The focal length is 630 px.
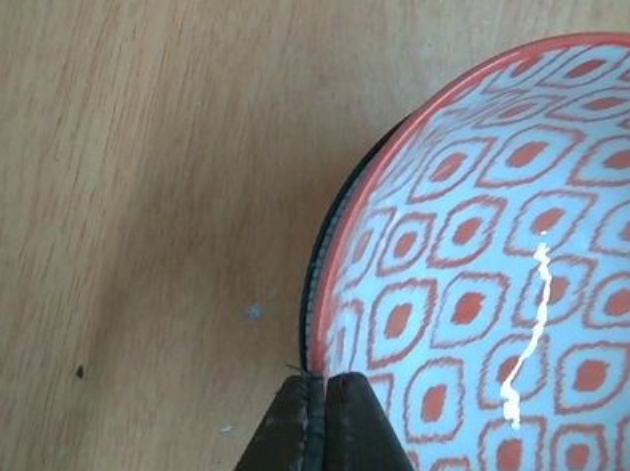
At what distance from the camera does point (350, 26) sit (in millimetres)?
184

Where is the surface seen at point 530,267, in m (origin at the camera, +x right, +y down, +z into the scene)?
(0.053, 0.008, 0.155)

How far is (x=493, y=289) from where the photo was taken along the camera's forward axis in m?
0.154

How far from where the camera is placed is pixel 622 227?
149 mm

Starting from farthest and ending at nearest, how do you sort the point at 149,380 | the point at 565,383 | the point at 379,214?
the point at 149,380, the point at 565,383, the point at 379,214

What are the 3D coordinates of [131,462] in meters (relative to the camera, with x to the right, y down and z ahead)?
(-0.051, 0.062, 0.178)

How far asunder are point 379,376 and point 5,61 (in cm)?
12.9

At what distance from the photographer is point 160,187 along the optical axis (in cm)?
17.6

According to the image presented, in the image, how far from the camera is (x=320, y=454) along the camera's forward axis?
0.077 m

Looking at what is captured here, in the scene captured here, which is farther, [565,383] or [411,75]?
[411,75]

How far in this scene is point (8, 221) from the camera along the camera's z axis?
16.9 cm

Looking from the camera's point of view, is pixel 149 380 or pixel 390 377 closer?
pixel 390 377

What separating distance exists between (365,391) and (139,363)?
10.8 centimetres

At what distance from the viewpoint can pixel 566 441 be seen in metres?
0.152

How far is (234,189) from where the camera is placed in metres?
0.180

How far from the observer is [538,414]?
6.10 inches

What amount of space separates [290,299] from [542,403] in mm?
73

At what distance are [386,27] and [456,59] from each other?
24mm

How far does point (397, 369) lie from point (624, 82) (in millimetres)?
79

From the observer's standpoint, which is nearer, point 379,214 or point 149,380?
point 379,214

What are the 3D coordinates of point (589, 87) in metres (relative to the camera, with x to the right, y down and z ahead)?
(0.055, -0.030, 0.123)

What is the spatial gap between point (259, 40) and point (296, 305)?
78 millimetres

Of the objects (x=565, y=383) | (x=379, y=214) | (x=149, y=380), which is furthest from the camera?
(x=149, y=380)
